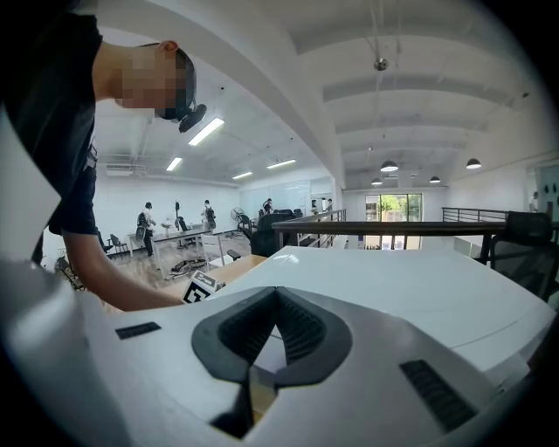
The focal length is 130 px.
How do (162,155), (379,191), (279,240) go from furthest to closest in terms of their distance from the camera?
1. (379,191)
2. (162,155)
3. (279,240)

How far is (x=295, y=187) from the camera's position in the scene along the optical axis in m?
5.556

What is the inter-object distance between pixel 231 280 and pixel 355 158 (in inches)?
273.17

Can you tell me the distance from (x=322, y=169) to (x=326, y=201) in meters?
1.389

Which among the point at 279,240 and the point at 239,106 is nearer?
the point at 279,240

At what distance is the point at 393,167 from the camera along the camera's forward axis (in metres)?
2.920

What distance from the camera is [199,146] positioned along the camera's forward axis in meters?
3.962

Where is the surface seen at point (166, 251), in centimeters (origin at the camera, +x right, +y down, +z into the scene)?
(-374.0, 105.3, 356.4)

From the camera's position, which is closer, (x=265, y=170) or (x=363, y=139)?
(x=363, y=139)

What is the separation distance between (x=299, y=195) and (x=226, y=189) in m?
3.598

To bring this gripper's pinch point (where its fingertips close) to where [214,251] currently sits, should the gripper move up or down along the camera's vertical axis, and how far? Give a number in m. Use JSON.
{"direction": "down", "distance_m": 0.355}

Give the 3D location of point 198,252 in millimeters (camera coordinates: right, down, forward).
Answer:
(-2194, 892, 3256)

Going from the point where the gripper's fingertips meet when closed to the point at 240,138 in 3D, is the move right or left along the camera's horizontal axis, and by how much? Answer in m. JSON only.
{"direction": "left", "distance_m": 1.285}

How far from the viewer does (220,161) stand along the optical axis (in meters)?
5.514

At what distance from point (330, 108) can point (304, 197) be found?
3392mm

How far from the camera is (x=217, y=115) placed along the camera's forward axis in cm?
269.0

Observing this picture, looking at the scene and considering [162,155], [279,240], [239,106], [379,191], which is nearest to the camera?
[279,240]

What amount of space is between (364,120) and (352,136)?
0.885m

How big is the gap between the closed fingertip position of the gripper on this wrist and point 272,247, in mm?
1099

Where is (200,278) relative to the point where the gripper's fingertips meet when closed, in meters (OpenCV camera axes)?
(-0.177, 0.083, 0.164)

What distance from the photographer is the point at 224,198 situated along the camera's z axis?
6.183 metres

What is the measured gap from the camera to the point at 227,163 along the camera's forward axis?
5823mm

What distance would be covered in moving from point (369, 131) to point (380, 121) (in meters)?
0.590

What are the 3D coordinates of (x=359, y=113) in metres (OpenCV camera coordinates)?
(2.259, -2.977, 2.736)

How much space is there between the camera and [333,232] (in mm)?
825

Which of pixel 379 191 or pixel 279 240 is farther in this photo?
pixel 379 191

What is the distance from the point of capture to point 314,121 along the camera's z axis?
1744mm
